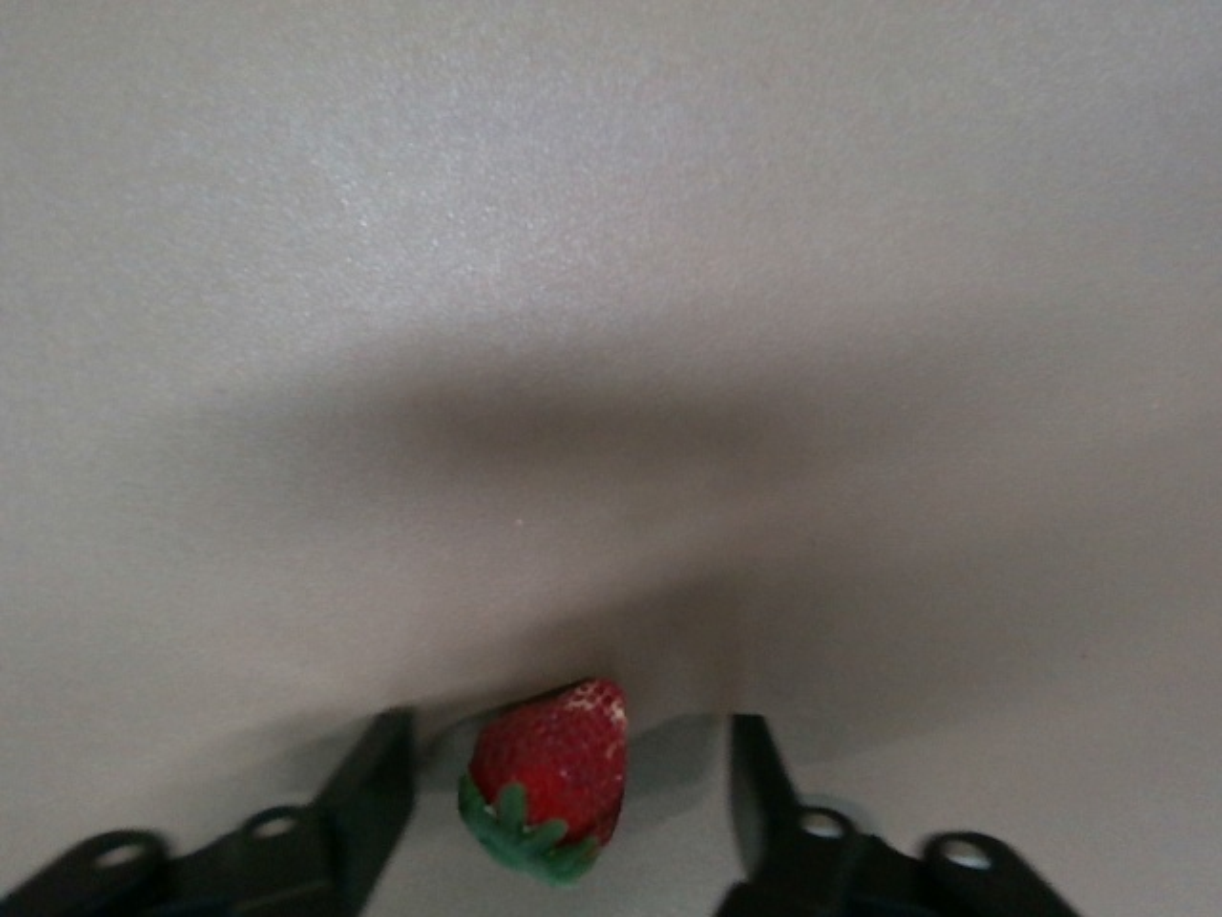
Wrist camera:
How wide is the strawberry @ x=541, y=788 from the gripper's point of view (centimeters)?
2.9
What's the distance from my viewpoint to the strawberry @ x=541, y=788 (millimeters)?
128
